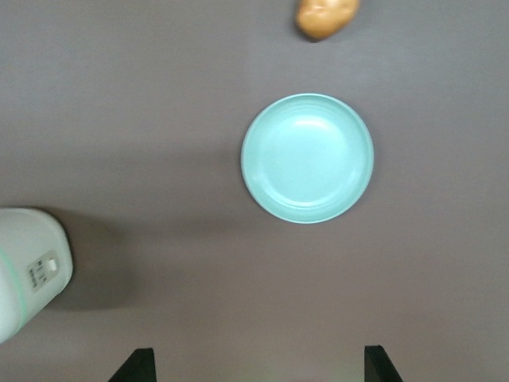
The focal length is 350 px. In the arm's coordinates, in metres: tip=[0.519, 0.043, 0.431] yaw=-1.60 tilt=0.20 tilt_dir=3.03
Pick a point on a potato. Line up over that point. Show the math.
Potato: pixel (321, 18)
Where the gripper would land: (284, 168)
Error right in the picture ≈ 0.054 m
Error up in the picture ≈ 0.202 m
Picture right, in the arm's axes = (cos(yaw), sin(yaw)) = (cos(-1.60), sin(-1.60)) = (-0.029, -1.000)
Picture up, in the arm's axes = (-sin(yaw), cos(yaw)) = (1.000, -0.029)
Move = error right × picture right + error up × picture up = 0.054 × (-0.029, -1.000) + 0.202 × (1.000, -0.029) = (0.200, -0.060) m
Goal = tip + move = (0.519, 0.043) + (0.200, -0.060) = (0.719, -0.017) m
Distance to move = √(0.200² + (-0.060)²) = 0.209 m
Already lined up (within 0.02 m)? 0.209 ≥ 0.02, so no
